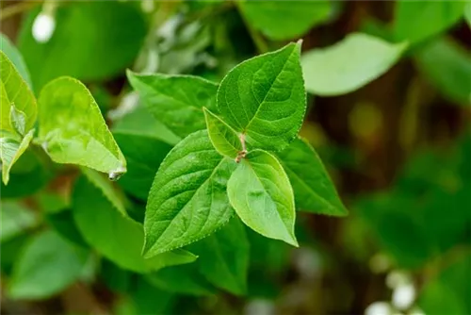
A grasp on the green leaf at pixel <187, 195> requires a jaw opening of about 3 centimetres.
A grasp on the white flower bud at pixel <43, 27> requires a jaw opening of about 1 centimetre.
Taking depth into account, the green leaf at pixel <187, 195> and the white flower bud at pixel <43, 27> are 17 centimetres apart.
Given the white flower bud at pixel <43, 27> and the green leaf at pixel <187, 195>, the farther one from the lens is the white flower bud.
